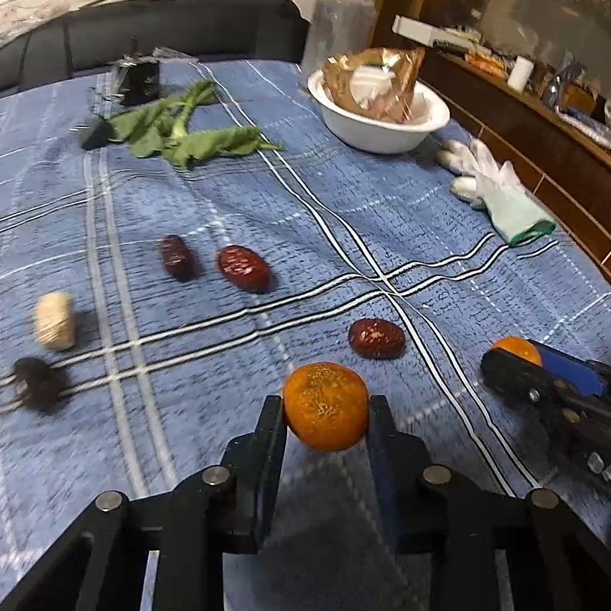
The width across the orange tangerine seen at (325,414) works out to 3 centimeters.
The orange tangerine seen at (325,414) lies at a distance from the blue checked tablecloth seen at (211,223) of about 15 centimeters.
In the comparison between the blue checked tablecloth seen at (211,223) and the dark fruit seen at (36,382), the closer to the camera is the dark fruit.
